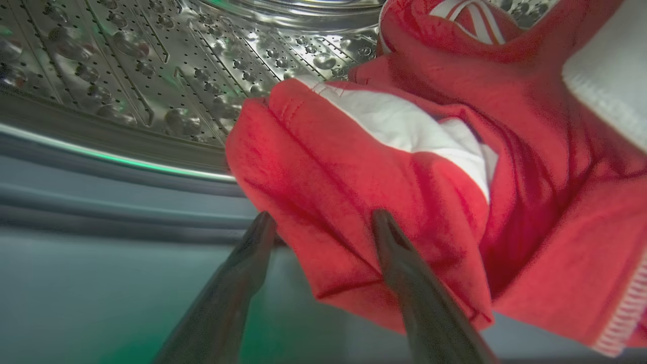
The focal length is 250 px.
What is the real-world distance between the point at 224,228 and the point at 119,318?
5.1cm

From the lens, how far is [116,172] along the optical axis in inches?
4.26

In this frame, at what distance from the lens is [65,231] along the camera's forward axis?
0.092 meters

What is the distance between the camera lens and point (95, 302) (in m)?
0.087

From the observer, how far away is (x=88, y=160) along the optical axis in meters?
0.105

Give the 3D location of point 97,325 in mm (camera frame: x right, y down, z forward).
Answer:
(-83, 47, 84)

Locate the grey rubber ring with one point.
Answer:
(101,217)

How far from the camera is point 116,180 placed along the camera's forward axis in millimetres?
108

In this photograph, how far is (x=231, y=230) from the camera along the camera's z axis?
11.9 centimetres

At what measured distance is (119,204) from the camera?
10.5 centimetres

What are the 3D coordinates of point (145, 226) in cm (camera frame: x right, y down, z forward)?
(-8.0, 1.4, 10.6)

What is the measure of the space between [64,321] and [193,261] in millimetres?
46

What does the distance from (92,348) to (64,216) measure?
5.3cm

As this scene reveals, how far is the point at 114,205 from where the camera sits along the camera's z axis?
104mm

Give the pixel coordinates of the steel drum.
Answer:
(127, 60)
